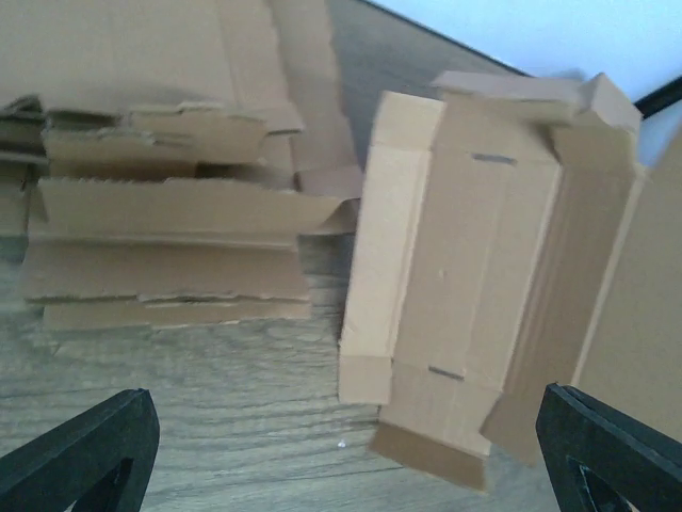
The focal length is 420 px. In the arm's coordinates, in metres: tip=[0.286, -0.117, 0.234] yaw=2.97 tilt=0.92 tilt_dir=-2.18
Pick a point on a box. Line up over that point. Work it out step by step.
Box: at (491, 176)
Spot straight below the gripper: (185, 420)
Gap right in the picture ~ 0.172 m
Gap up in the picture ~ 0.166 m
Picture right, in the arm's axes = (cos(yaw), sin(yaw)) = (cos(2.97), sin(2.97)) = (-0.985, 0.171)
Picture up, in the arm's axes = (-sin(yaw), cos(yaw)) = (-0.171, -0.985)
Move = gap right * picture right + gap up * picture up = 0.172 * (-0.985, 0.171) + 0.166 * (-0.171, -0.985) = (-0.198, -0.134) m
New position = tip + move = (0.286, -0.117) + (-0.198, -0.134) = (0.088, -0.251) m
Distance to move = sqrt((-0.198)**2 + (-0.134)**2) = 0.239 m
Already lined up (within 0.02 m)? 0.239 >= 0.02, so no
